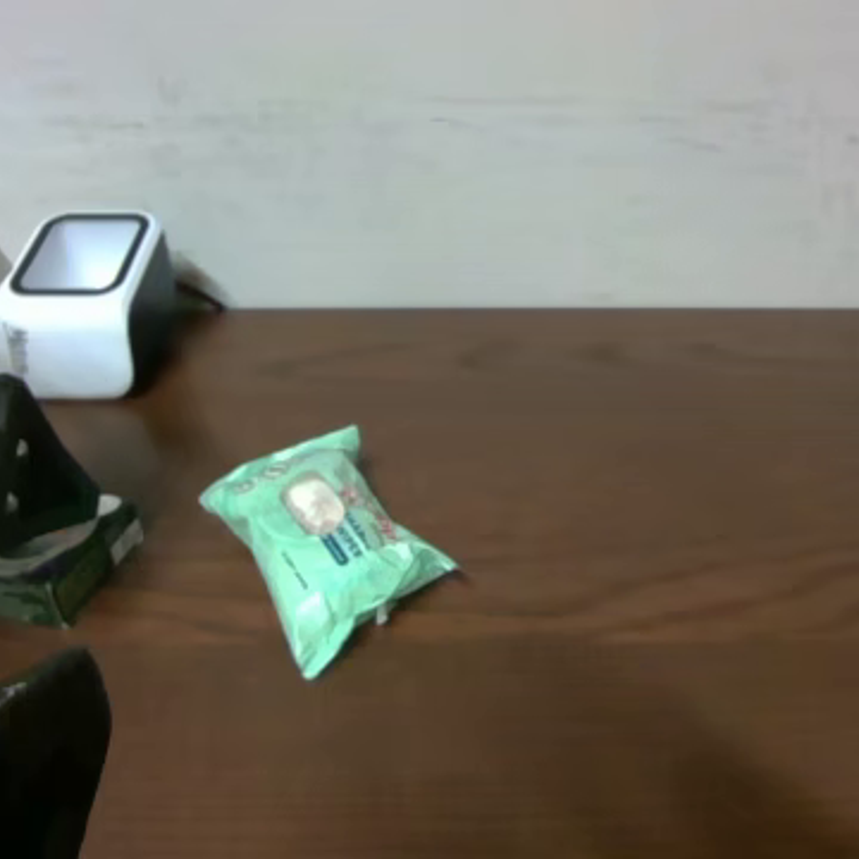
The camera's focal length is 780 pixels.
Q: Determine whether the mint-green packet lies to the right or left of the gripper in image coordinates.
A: left
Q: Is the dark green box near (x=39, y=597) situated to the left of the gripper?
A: yes
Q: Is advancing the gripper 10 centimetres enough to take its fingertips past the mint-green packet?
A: no
